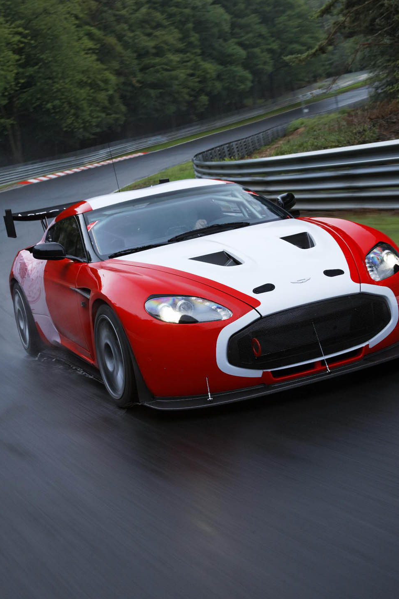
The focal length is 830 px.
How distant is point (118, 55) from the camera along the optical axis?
2453 inches

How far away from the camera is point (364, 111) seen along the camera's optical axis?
1167 inches

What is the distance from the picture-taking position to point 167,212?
5.58 metres

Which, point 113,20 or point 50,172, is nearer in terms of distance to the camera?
point 50,172

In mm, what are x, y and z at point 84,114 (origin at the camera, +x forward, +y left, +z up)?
(53044, 7404, 11918)

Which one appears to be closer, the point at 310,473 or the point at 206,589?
the point at 206,589

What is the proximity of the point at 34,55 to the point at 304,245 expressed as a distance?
1940 inches

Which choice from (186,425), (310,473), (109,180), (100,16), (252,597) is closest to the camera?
(252,597)

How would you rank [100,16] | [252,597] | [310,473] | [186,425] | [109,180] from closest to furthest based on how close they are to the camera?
1. [252,597]
2. [310,473]
3. [186,425]
4. [109,180]
5. [100,16]

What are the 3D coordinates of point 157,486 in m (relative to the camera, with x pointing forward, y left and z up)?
(3.59, 0.18, -0.81)

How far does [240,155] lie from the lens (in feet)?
94.5

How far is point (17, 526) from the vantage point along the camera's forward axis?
3.39 m

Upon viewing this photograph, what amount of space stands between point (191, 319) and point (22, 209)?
19460 millimetres

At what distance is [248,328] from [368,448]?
2.78 feet

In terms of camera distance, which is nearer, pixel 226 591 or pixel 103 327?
pixel 226 591

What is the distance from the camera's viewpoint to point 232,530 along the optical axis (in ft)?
9.96

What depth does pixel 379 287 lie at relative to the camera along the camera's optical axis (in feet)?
14.1

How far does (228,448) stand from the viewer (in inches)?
151

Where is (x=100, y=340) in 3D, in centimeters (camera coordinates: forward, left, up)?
(488, 58, -24)

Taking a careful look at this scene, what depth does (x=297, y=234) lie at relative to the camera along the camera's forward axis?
4.91m

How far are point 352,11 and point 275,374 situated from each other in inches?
1070

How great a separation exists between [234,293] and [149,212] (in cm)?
162

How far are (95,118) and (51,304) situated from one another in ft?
169
